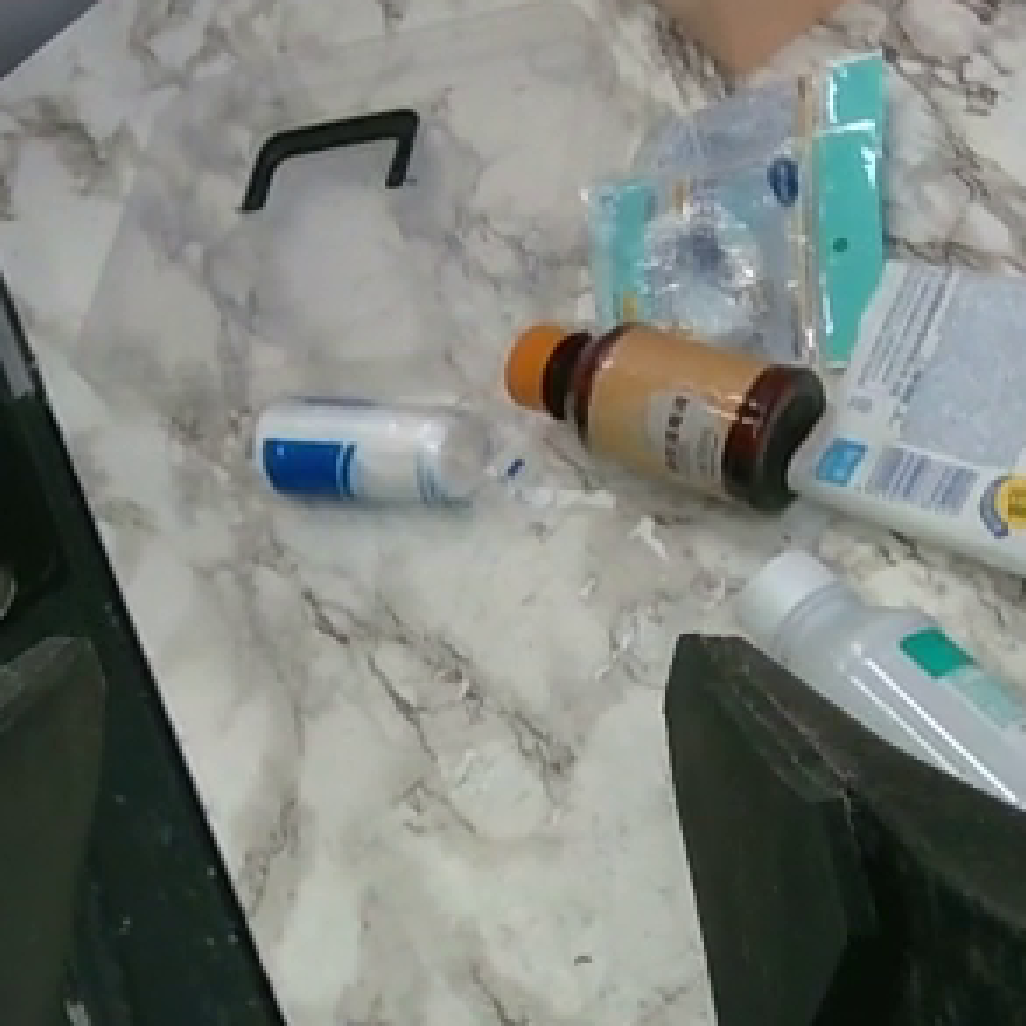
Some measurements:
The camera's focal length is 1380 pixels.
Q1. Suppose each object is pasted where the other one was. Is the small white plastic bottle at (880, 663) now to the right or left of the black handle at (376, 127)?
A1. left

Q2. Split the photo with one vertical cut so the black handle and the small white plastic bottle at (880, 663) land in different parts: is the black handle in the right or left part?
A2. left

Q3. A rangefinder aimed at the small white plastic bottle at (880, 663) accidentally measured the black handle instead. Is the resulting reading for the small white plastic bottle at (880, 663) too high or too low?
A3. too high

